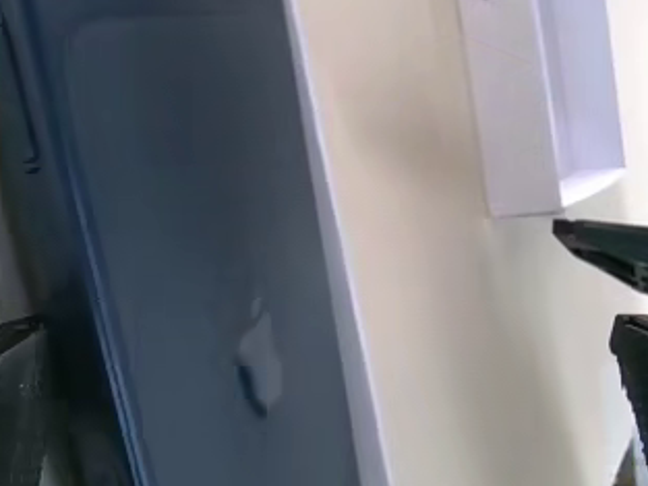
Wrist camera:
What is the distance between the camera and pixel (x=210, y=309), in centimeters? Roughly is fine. approx. 12 centimeters
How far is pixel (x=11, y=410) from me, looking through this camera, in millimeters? approx. 80 millimeters
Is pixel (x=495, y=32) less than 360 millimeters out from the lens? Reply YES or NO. YES
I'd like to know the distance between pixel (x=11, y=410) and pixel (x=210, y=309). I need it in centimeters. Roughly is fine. approx. 4 centimeters
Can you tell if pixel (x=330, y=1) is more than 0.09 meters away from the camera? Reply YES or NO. YES
